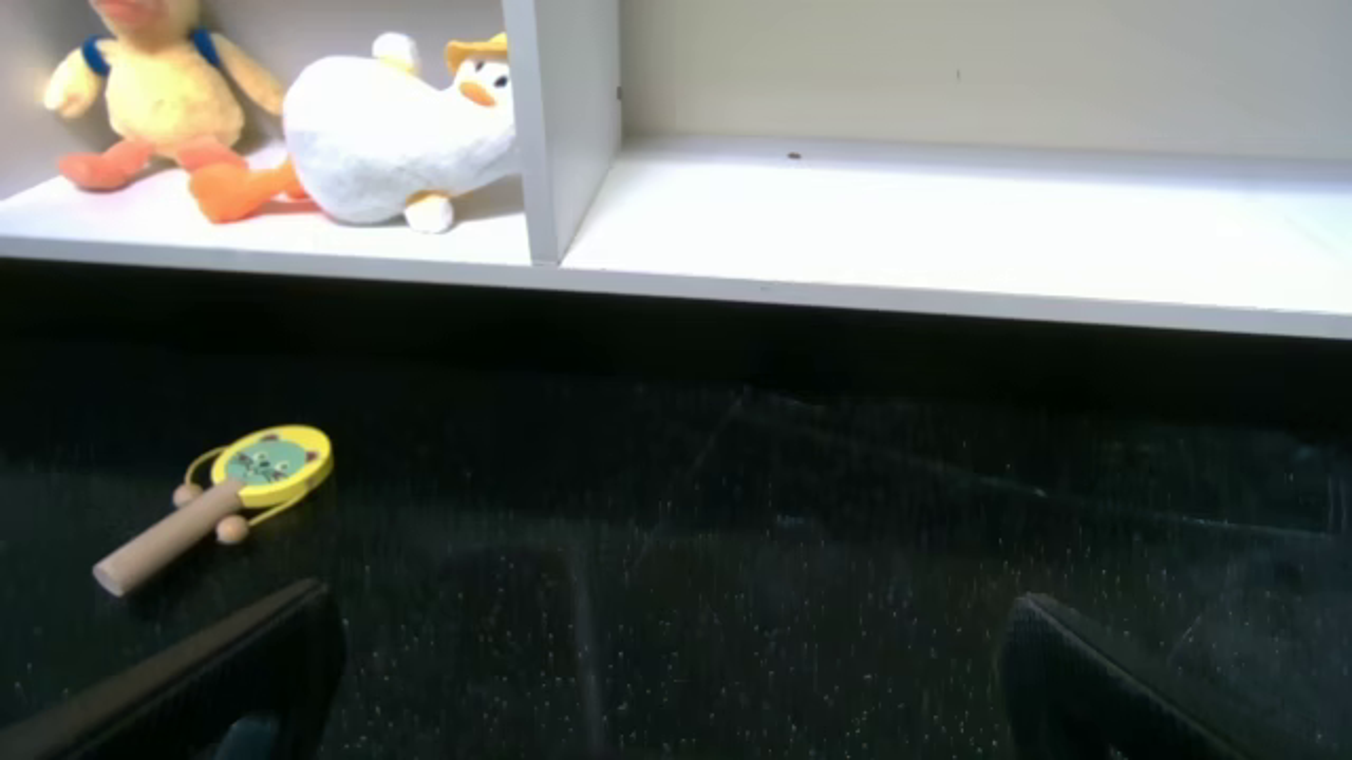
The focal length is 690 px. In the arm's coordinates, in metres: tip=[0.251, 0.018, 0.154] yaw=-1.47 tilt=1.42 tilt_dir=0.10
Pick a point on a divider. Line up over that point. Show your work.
Divider: pixel (565, 127)
Going straight down, the gripper lands: below the picture
Gap right in the picture ~ -0.056 m
Gap up in the picture ~ 0.263 m
Picture right, in the arm's axes = (cos(yaw), sin(yaw)) = (cos(-1.47), sin(-1.47)) = (0.101, -0.995)
Picture up, in the arm's axes = (-sin(yaw), cos(yaw)) = (0.995, 0.101)
Move = gap right * picture right + gap up * picture up = -0.056 * (0.101, -0.995) + 0.263 * (0.995, 0.101) = (0.256, 0.082) m
Goal = tip + move = (0.251, 0.018) + (0.256, 0.082) = (0.507, 0.100) m
Length of the move = sqrt(0.256**2 + 0.082**2) = 0.269 m
Lined up before the move (within 0.02 m)? 0.269 >= 0.02, so no
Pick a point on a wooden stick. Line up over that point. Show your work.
Wooden stick: pixel (218, 503)
Going straight down, the gripper lands: below the picture
Gap right in the picture ~ -0.201 m
Gap up in the picture ~ 0.142 m
Picture right, in the arm's axes = (cos(yaw), sin(yaw)) = (cos(-1.47), sin(-1.47)) = (0.101, -0.995)
Picture up, in the arm's axes = (-sin(yaw), cos(yaw)) = (0.995, 0.101)
Move = gap right * picture right + gap up * picture up = -0.201 * (0.101, -0.995) + 0.142 * (0.995, 0.101) = (0.121, 0.214) m
Goal = tip + move = (0.251, 0.018) + (0.121, 0.214) = (0.372, 0.232) m
Length of the move = sqrt(0.121**2 + 0.214**2) = 0.246 m
Lined up before the move (within 0.02 m)? 0.246 >= 0.02, so no
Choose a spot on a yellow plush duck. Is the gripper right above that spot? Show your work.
Yellow plush duck: pixel (144, 85)
Going straight down, the gripper lands: below the picture
Gap right in the picture ~ -0.295 m
Gap up in the picture ~ 0.331 m
Picture right, in the arm's axes = (cos(yaw), sin(yaw)) = (cos(-1.47), sin(-1.47)) = (0.101, -0.995)
Picture up, in the arm's axes = (-sin(yaw), cos(yaw)) = (0.995, 0.101)
Move = gap right * picture right + gap up * picture up = -0.295 * (0.101, -0.995) + 0.331 * (0.995, 0.101) = (0.300, 0.327) m
Goal = tip + move = (0.251, 0.018) + (0.300, 0.327) = (0.551, 0.345) m
Length of the move = sqrt(0.300**2 + 0.327**2) = 0.444 m
Lined up (within 0.02 m)? 0.444 >= 0.02, so no
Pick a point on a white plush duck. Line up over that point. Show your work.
White plush duck: pixel (391, 138)
Going straight down, the gripper lands: below the picture
Gap right in the picture ~ -0.131 m
Gap up in the picture ~ 0.248 m
Picture right, in the arm's axes = (cos(yaw), sin(yaw)) = (cos(-1.47), sin(-1.47)) = (0.101, -0.995)
Picture up, in the arm's axes = (-sin(yaw), cos(yaw)) = (0.995, 0.101)
Move = gap right * picture right + gap up * picture up = -0.131 * (0.101, -0.995) + 0.248 * (0.995, 0.101) = (0.234, 0.155) m
Goal = tip + move = (0.251, 0.018) + (0.234, 0.155) = (0.485, 0.173) m
Length of the move = sqrt(0.234**2 + 0.155**2) = 0.281 m
Lined up before the move (within 0.02 m)? 0.281 >= 0.02, so no
